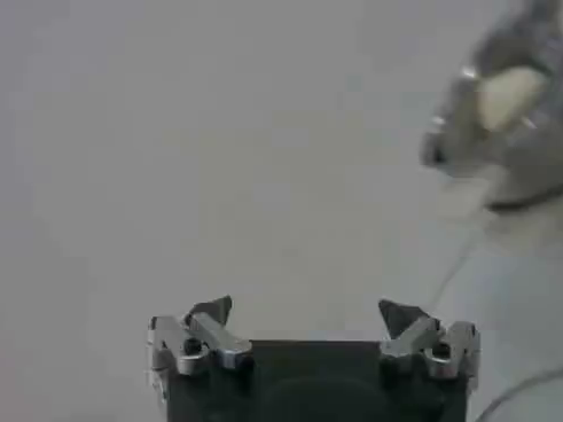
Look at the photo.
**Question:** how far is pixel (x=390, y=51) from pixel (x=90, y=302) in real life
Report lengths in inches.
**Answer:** 28.2 in.

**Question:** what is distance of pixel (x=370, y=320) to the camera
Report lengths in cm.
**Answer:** 68.1 cm.

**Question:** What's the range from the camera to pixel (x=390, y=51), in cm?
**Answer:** 64.0 cm.

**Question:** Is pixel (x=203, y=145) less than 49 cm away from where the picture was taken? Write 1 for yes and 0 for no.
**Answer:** 0

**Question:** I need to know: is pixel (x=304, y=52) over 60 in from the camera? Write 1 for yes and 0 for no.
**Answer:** 0

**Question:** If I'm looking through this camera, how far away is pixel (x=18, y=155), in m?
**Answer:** 0.706 m.

